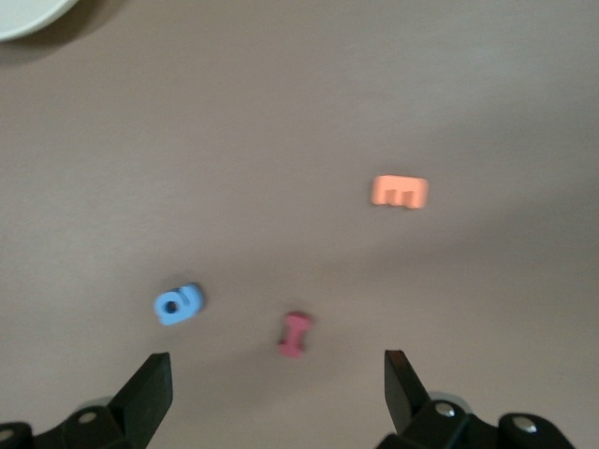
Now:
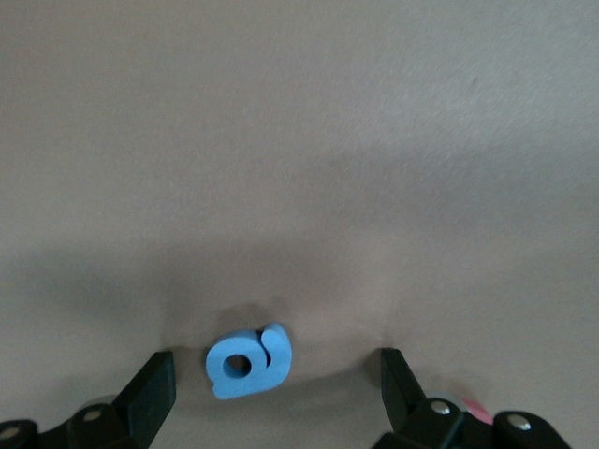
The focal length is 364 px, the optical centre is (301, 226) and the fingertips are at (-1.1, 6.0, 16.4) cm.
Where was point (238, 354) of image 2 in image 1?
[171, 300]
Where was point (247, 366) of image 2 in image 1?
[176, 307]
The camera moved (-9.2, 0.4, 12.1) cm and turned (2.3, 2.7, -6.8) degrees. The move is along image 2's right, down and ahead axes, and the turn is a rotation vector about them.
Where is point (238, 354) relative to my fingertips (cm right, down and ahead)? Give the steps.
Match in image 1: (171, 300)
Lens distortion: small
Without the rotation = (171, 300) rotated by (-2.3, -2.7, 6.8) degrees = (141, 299)
Disparity in x = 141 - 238 = -97 px
Pixels from centre = 141 - 301 = -160 px
Depth = (focal length * move right - pixels from centre * move ahead) / disparity = (364 * (-9.2) - (-160) * 12.1) / (-97) = (-3348.8 - (-1936)) / (-97) = -1412.8 / (-97) = 14.6 cm
Right of the camera = (x - centre x) * depth / focal length = (238 - 301) * 14.6 / 364 = -2.5 cm
Down from the camera = (y - centre y) * depth / focal length = (354 - 226) * 14.6 / 364 = 5.1 cm
From the fingertips = (right, down, depth) - fingertips = (-2.5, 5.1, 14.6) - (-1.1, 6.0, 16.4) = (-1.4, -0.9, -1.8) cm
Between the fingers? maybe
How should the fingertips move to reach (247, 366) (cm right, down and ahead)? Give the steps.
Match in image 1: (176, 307)
Lens distortion: small
Without the rotation = (176, 307) rotated by (-2.3, -2.7, 6.8) degrees = (145, 307)
Disparity in x = 145 - 247 = -102 px
Pixels from centre = 145 - 301 = -156 px
Depth = (focal length * move right - pixels from centre * move ahead) / disparity = (364 * (-9.2) - (-156) * 12.1) / (-102) = (-3348.8 - (-1887.6)) / (-102) = -1461.2 / (-102) = 14.3 cm
Right of the camera = (x - centre x) * depth / focal length = (247 - 301) * 14.3 / 364 = -2.1 cm
Down from the camera = (y - centre y) * depth / focal length = (366 - 226) * 14.3 / 364 = 5.5 cm
From the fingertips = (right, down, depth) - fingertips = (-2.1, 5.5, 14.3) - (-1.1, 6.0, 16.4) = (-1.0, -0.5, -2.1) cm
Between the fingers? yes
